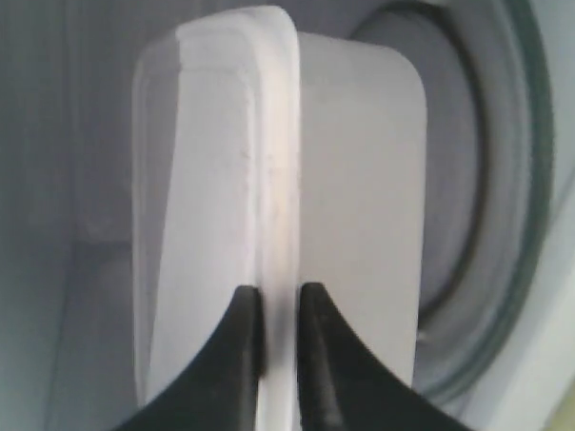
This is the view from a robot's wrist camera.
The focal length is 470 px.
The estimated depth of the spot at <280, 337> from the camera is 4.4 inches.
The distance from the spot at <514, 367> to the spot at <479, 417> is 1.2 inches.
From the viewpoint of this photo, the spot at <514, 367> is 7.3 inches away.
